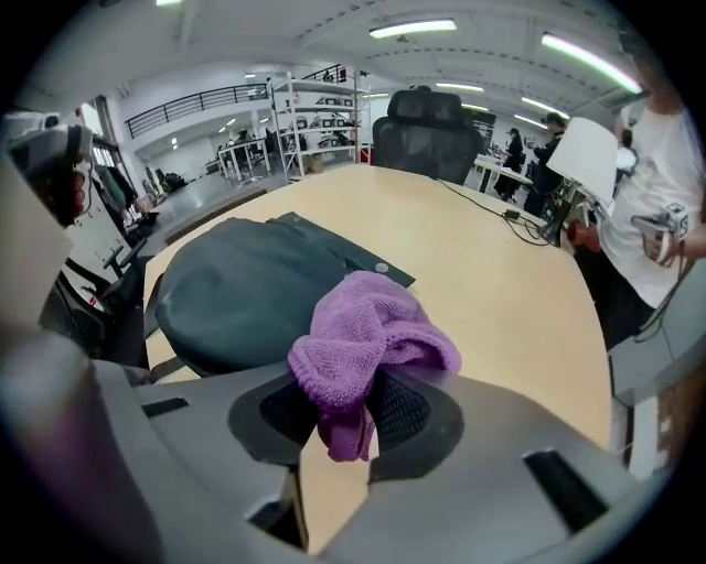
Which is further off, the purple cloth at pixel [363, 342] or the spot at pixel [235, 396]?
The purple cloth at pixel [363, 342]
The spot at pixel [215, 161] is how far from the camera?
3156 mm
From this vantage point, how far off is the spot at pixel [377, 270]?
221 mm
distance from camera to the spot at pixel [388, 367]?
83 mm
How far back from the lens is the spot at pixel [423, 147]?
625 mm
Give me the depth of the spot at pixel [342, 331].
90 mm
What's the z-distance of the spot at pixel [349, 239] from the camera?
300 mm
